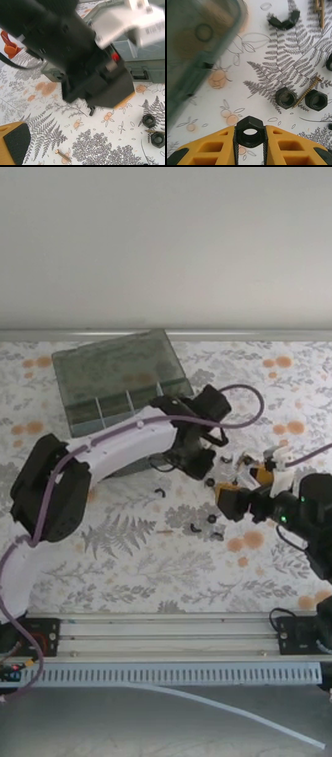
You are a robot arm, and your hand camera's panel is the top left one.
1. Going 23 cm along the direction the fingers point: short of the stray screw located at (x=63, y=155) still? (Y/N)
N
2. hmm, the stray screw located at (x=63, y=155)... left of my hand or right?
left
